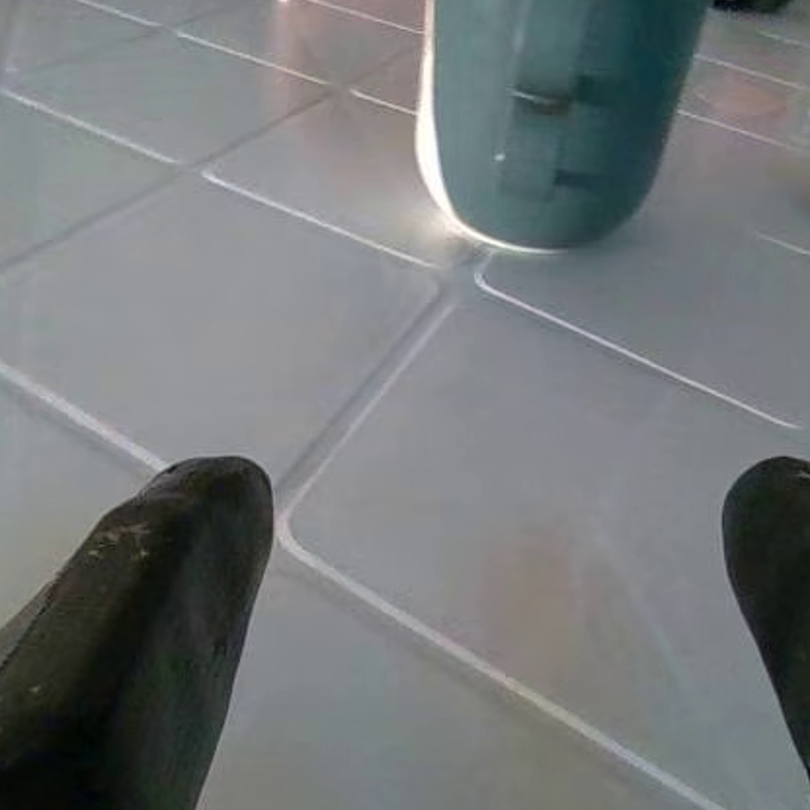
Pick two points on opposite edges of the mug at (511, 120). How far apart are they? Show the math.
True size ~ 7.1 cm
Opposite edges: (418, 120), (672, 120)
Size in the image = 672 - 418 = 254 px
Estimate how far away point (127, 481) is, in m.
0.151
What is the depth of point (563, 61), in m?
0.189
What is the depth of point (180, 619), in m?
0.072
